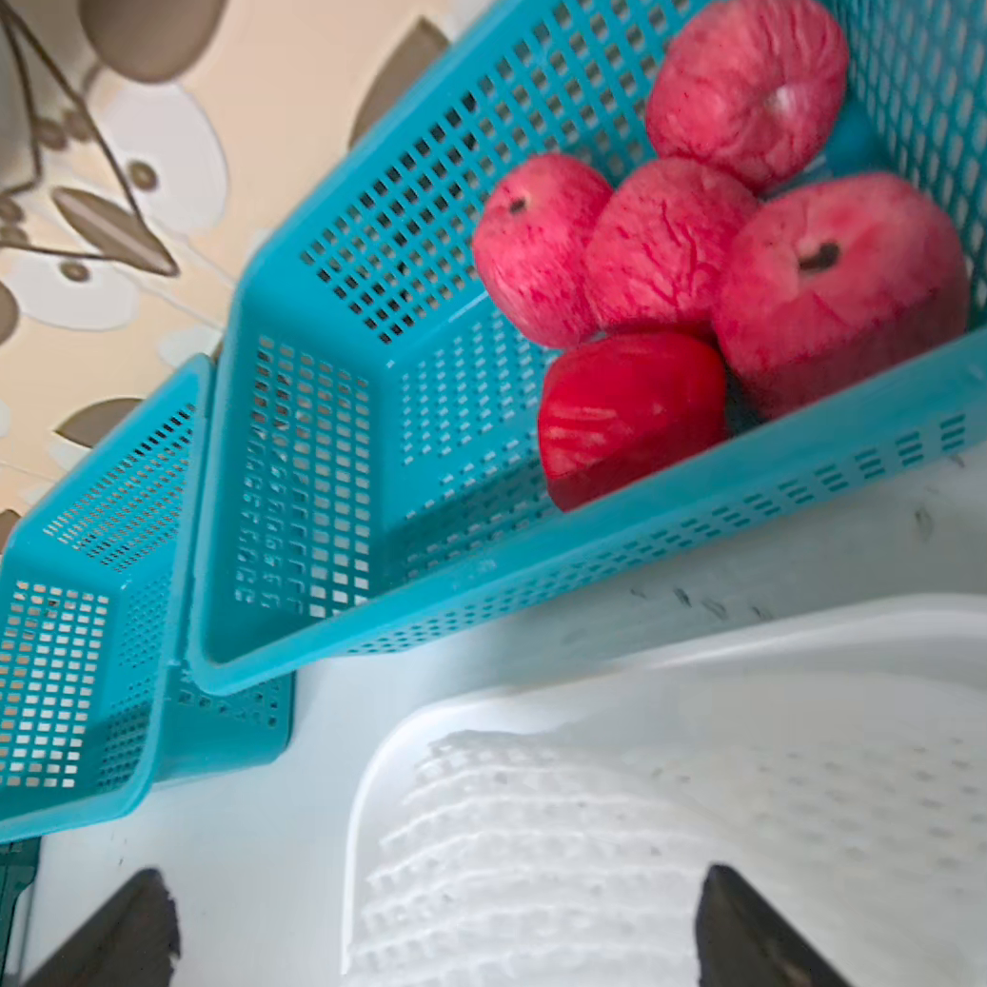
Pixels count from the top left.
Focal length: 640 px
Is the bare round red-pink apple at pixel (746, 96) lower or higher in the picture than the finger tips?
Higher
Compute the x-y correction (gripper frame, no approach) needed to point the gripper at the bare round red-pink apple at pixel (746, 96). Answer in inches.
4.8 inches right, then 4.8 inches up
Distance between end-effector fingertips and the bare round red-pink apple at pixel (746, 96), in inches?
About 11.2 inches
